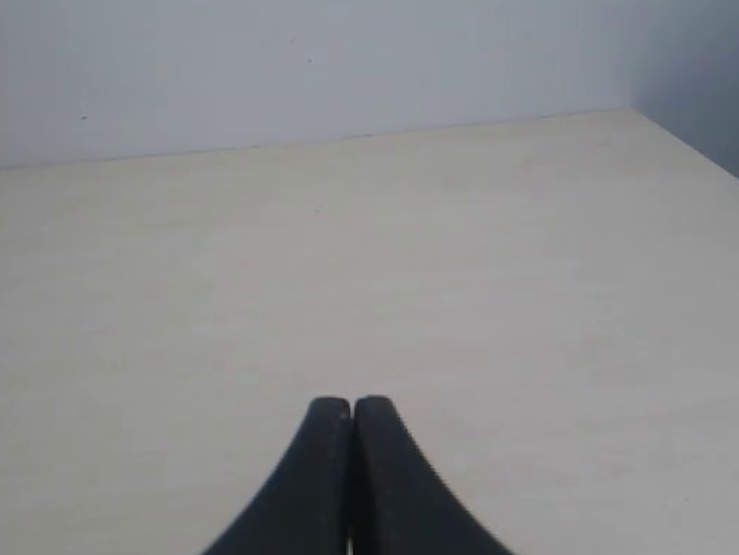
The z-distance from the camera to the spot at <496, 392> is 39.4 cm.
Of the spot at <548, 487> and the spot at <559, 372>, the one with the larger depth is the spot at <559, 372>.
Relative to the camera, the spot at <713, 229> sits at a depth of 54.3 cm.
